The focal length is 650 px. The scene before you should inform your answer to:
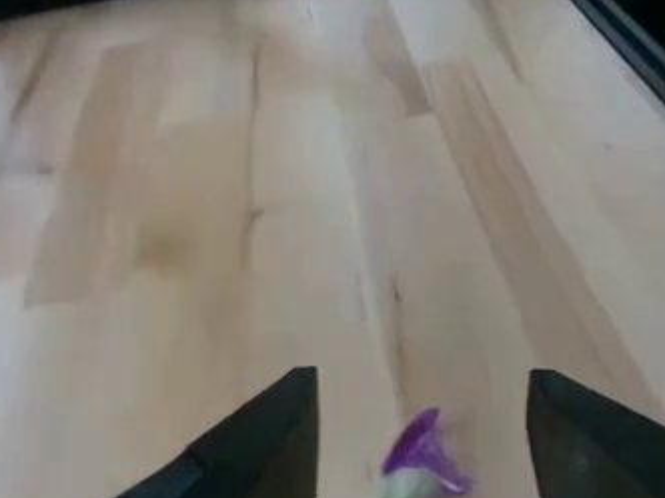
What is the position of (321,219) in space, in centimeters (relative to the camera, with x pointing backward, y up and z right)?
(-25.8, 1.2, -0.4)

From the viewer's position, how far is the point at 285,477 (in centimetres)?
7.8

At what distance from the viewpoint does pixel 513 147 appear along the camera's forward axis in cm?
27.2

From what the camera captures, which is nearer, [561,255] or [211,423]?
[211,423]

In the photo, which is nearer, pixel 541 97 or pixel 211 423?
pixel 211 423

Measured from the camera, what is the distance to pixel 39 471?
0.637ft

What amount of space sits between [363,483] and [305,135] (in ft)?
0.575

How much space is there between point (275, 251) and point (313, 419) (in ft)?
0.523

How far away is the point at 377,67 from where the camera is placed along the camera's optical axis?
0.340m

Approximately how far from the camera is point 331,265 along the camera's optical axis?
0.239 meters

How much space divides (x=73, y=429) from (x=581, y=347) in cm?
16.0

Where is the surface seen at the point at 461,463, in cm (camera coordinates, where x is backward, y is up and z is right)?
(-17.3, -5.9, 3.5)

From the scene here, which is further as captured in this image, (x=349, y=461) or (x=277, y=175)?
(x=277, y=175)

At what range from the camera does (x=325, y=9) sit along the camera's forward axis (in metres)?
0.401

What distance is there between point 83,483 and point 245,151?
16.4cm

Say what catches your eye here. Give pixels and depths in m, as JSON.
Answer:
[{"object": "tiny purple spiky plastic trinket", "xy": [417, 467], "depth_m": 0.168}]

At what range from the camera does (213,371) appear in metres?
0.211

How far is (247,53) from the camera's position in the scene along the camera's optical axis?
0.374 metres
